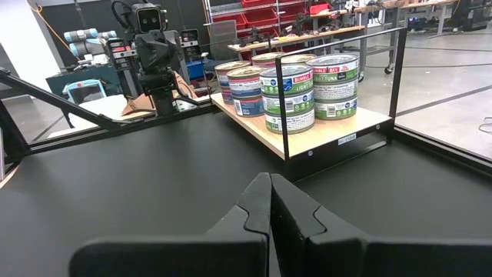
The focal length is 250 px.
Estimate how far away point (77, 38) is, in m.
2.633
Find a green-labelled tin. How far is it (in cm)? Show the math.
Location: (335, 111)
Edge pixels: (315, 112), (356, 106)
Apparent span = √((356 − 315)² + (112 − 106)²) = 41 px
Real span ≈ 6.8 cm
Distance from the camera = focal length × real span ÷ apparent span = 250 × 6.8 ÷ 41 = 41.5 cm
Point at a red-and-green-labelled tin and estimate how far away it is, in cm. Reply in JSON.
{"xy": [335, 66], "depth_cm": 38.2}
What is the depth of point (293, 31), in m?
3.397
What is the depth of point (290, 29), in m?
3.411
